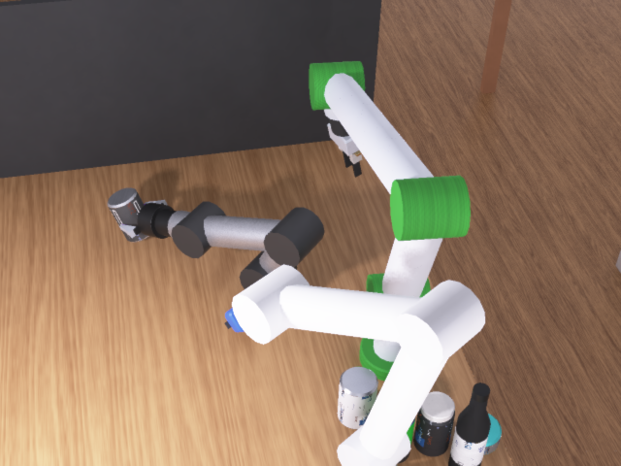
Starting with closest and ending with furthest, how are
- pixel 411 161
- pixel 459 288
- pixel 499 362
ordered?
pixel 459 288 < pixel 411 161 < pixel 499 362

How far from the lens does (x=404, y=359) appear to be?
139.5cm

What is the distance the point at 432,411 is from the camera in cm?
172.2

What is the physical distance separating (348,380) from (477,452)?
0.274 meters

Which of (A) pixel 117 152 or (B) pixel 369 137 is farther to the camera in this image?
(A) pixel 117 152

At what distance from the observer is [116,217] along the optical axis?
214.5 centimetres

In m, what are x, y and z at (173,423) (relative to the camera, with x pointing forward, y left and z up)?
(1.837, 0.270, -0.375)

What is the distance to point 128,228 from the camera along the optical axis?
2117mm

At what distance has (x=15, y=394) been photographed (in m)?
1.881

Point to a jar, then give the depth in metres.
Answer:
(434, 424), 1.722 metres

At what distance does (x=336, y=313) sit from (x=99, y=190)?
1151mm

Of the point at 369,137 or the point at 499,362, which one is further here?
the point at 499,362

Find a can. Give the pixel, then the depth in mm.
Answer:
(356, 396), 1764 mm

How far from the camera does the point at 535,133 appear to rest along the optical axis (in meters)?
4.141

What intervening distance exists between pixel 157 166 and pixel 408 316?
128.6 centimetres

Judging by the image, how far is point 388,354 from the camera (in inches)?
75.14

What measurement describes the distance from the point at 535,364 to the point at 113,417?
5.718 feet

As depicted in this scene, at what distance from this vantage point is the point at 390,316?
52.93 inches

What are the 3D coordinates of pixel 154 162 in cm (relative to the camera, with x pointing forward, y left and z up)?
(245.2, 40.9, 18.5)
